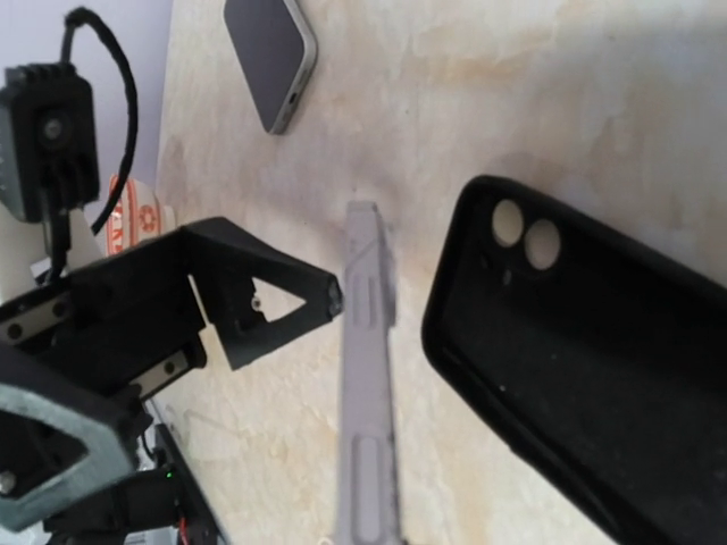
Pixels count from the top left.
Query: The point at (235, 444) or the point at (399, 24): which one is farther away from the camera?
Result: point at (235, 444)
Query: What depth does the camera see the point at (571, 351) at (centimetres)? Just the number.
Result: 17
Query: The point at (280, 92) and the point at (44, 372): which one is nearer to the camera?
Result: point at (44, 372)
